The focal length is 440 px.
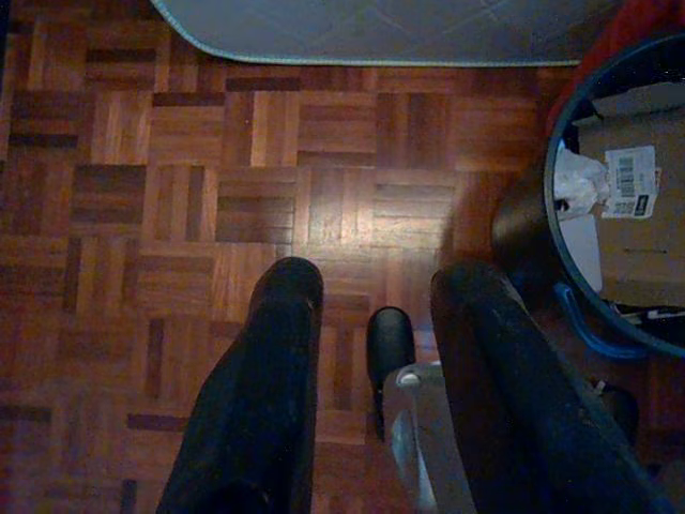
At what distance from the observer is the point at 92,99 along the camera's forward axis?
0.682 metres

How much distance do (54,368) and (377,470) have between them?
0.517 m

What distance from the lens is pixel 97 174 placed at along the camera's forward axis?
26.63 inches

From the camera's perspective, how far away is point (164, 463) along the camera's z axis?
0.644 metres

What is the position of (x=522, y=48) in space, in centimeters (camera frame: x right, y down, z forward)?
(23.9, -28.0, 58.5)

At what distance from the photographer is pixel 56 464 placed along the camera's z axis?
2.148ft

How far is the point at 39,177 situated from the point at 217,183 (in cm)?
29.2

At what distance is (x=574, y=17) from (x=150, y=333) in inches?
27.96

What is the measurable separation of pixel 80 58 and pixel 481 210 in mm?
670

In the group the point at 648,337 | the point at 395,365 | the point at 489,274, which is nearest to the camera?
the point at 489,274

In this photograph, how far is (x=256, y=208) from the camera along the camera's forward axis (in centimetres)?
65.9

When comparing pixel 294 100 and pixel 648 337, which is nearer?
pixel 648 337

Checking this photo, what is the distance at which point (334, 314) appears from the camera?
2.115ft

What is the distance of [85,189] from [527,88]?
68.9cm

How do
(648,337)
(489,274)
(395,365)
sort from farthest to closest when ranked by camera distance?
(395,365)
(648,337)
(489,274)

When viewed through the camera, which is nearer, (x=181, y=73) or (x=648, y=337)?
(x=648, y=337)

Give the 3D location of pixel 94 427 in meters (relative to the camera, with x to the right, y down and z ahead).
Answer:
(-0.383, 0.263, 0.655)

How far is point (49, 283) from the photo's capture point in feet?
2.210

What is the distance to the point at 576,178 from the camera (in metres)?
0.473

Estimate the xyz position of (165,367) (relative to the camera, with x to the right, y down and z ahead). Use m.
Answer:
(-0.274, 0.171, 0.654)

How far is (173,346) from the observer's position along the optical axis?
65.5 cm

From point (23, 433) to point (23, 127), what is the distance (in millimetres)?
478

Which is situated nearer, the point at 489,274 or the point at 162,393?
the point at 489,274
